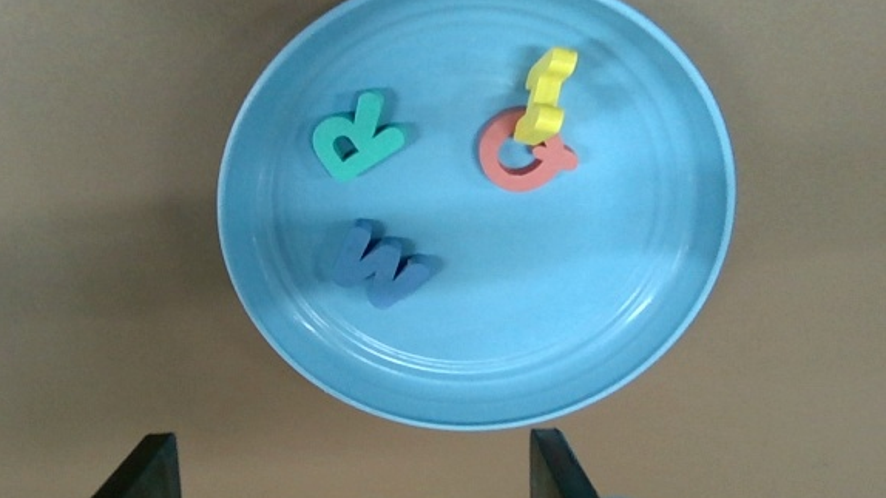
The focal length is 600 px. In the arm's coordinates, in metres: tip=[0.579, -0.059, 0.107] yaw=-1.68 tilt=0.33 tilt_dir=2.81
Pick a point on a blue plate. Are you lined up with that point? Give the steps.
Blue plate: at (565, 284)
Spot straight below the gripper: (384, 260)
Offset right in the image ≈ 0.079 m
Offset up in the image ≈ -0.011 m
Image right, in the arm's axes = (cos(yaw), sin(yaw)) = (cos(-1.68), sin(-1.68)) = (-0.109, -0.994)
Image up, in the arm's axes = (-sin(yaw), cos(yaw)) = (0.994, -0.109)
Move = offset right × image right + offset up × image up = 0.079 × (-0.109, -0.994) + (-0.011) × (0.994, -0.109) = (-0.020, -0.077) m
New position = tip + move = (0.579, -0.059) + (-0.020, -0.077) = (0.559, -0.136) m
Distance to move = √((-0.020)² + (-0.077)²) = 0.080 m
Lined up (within 0.02 m)? 0.080 ≥ 0.02, so no
